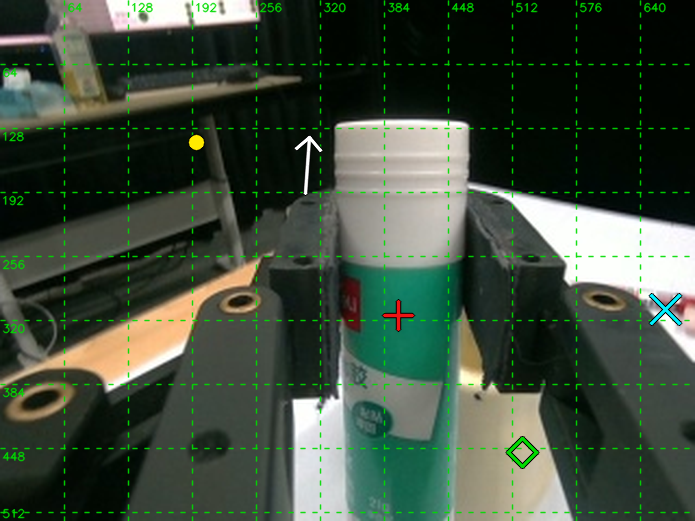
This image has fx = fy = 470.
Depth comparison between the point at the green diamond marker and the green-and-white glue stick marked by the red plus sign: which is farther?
The point at the green diamond marker.
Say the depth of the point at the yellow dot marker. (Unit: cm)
About 173.0 cm.
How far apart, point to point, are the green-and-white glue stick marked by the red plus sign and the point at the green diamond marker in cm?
About 10.6 cm.
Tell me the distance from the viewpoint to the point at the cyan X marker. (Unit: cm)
About 34.9 cm.
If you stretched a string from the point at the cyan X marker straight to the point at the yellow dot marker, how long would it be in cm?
About 165.6 cm.
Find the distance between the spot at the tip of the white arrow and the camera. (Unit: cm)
About 242.0 cm.
